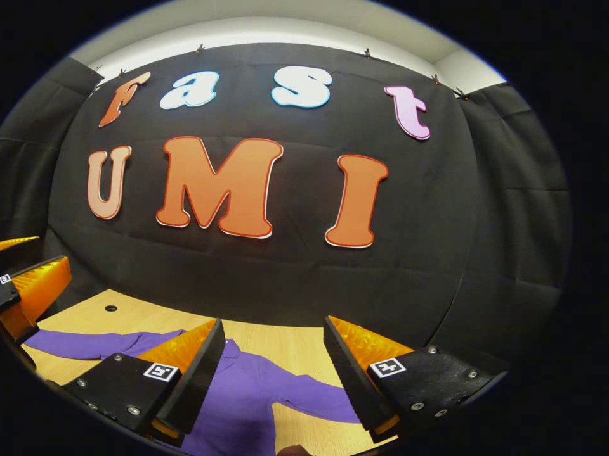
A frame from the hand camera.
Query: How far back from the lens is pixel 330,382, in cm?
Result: Roughly 39.2 centimeters.
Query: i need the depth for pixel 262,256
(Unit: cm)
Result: Roughly 59.3 centimeters.
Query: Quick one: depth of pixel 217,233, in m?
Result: Roughly 0.549 meters.
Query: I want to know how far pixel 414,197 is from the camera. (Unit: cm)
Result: Roughly 61.2 centimeters.
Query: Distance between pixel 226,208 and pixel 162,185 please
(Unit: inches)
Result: Roughly 8.7 inches.
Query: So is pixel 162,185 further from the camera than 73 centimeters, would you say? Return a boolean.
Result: False
